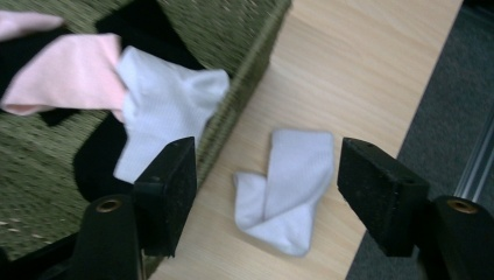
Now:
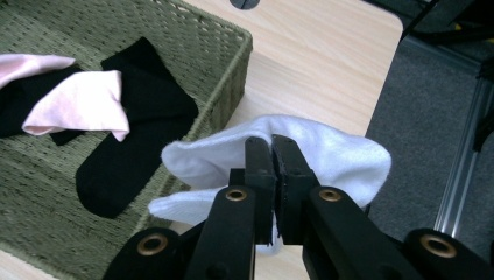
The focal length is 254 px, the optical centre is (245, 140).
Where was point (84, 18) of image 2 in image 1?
out of view
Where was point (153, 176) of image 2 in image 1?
hidden
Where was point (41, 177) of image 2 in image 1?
[33, 163]
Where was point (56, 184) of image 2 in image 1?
[51, 172]
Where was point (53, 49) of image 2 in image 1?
[34, 5]
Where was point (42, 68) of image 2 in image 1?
[22, 30]
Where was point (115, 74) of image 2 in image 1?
[113, 38]
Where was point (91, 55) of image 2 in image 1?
[82, 13]
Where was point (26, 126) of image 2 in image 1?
[6, 104]
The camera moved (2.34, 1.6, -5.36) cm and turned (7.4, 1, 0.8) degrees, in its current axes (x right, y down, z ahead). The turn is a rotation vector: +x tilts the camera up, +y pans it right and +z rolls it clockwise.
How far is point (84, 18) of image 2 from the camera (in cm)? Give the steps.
In image 1: out of view, so can't triangulate
Estimated depth ≈ 36.6 cm
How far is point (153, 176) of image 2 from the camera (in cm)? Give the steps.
In image 1: hidden, so can't triangulate
Estimated depth ≈ 32.0 cm
